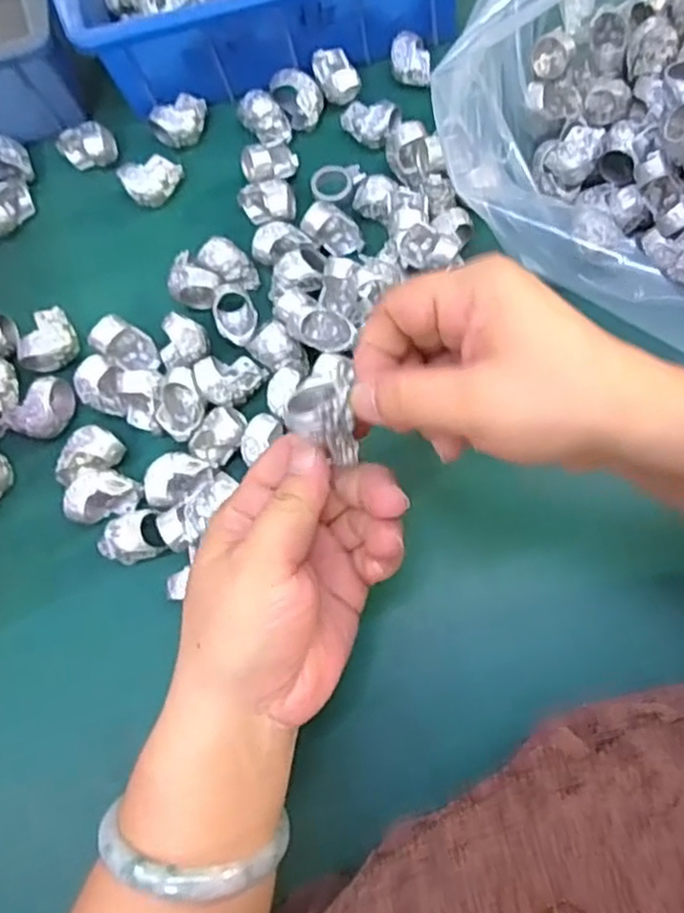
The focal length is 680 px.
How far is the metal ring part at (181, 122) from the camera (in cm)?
43.5
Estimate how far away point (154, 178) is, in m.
0.409
